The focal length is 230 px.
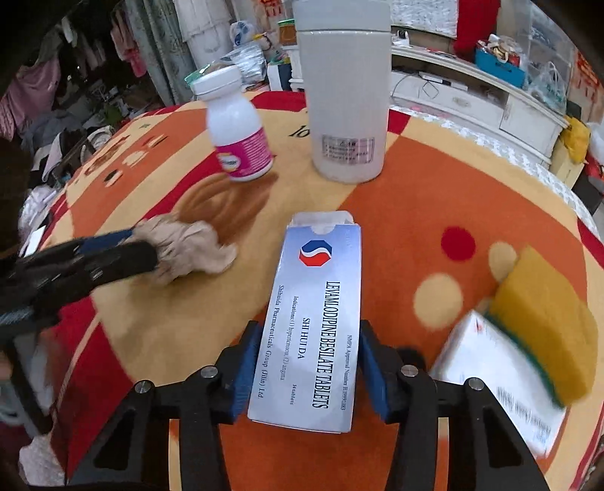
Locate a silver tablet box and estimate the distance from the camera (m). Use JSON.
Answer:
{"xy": [315, 321], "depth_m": 0.109}

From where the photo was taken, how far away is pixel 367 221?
0.523ft

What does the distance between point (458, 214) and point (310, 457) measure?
19.3 cm

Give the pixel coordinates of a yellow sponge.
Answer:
(544, 324)

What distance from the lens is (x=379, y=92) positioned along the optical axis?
4.55 inches

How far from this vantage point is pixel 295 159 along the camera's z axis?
20.8 centimetres

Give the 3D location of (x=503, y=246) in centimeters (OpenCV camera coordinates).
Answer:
(15.4, -1.7, 13.1)

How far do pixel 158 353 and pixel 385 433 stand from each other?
0.493 feet

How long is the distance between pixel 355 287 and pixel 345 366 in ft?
0.129

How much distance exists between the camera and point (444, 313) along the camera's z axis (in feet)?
0.386

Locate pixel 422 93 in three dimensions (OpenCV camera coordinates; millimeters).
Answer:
(717, -1053, 974)

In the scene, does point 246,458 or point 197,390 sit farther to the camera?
point 246,458

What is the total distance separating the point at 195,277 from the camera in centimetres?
15.8

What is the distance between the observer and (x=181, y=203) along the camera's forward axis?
20.4 cm

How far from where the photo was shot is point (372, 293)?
13.2cm

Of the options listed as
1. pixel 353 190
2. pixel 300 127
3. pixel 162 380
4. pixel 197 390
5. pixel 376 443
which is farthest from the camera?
pixel 300 127

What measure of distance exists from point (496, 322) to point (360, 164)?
0.145m

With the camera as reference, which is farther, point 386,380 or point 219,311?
point 219,311

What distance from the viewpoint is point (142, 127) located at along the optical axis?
0.416 m
